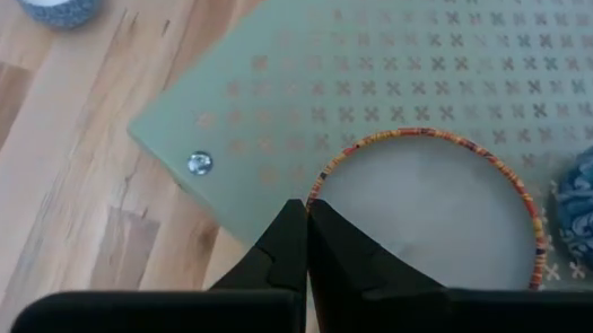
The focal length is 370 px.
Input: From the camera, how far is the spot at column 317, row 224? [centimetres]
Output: ~9 centimetres
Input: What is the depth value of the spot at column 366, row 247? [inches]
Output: ~3 inches
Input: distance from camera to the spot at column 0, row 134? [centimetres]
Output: ~28 centimetres
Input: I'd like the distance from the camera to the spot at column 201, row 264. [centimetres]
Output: ~29 centimetres
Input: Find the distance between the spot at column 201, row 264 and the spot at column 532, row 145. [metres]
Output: ~0.23 metres
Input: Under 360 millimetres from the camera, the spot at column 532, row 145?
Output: Yes
